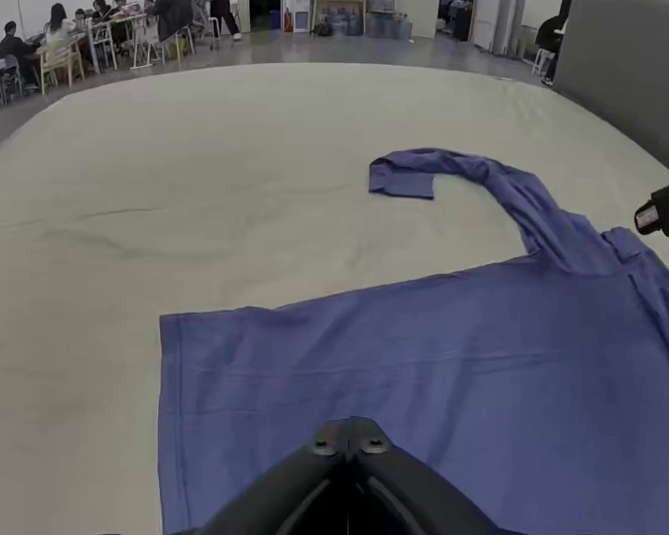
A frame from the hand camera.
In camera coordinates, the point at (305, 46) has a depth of 169.1 in.
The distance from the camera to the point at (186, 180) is 18.6 in.
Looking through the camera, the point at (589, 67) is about 35.2 in away.
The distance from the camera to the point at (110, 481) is 7.2 in.
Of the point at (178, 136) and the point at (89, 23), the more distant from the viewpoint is the point at (89, 23).
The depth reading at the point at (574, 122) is 32.0 in.
